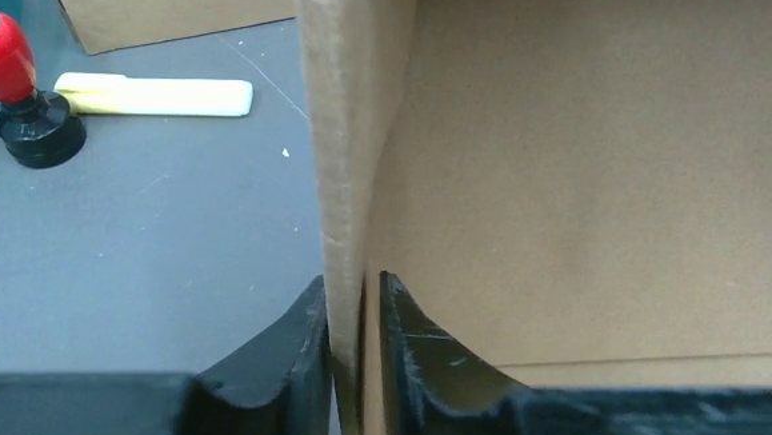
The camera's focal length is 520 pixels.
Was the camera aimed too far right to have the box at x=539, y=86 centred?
No.
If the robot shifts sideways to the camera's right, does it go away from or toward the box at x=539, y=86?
Toward.
